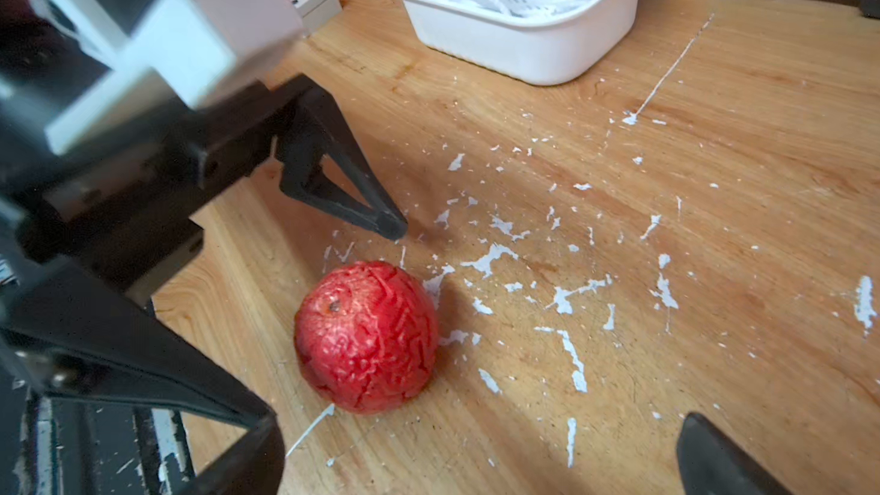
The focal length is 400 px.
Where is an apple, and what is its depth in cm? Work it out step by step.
Location: (367, 335)
Edge pixels: (298, 357), (437, 317)
Apparent span = √((437 − 298)² + (357 − 317)²) = 145 px
True span ≈ 6.3 cm
Depth = focal length × true span ÷ apparent span = 400 × 6.3 ÷ 145 = 17.4 cm
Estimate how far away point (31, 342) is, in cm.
11.7
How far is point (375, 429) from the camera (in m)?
0.20
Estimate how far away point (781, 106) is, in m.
0.29
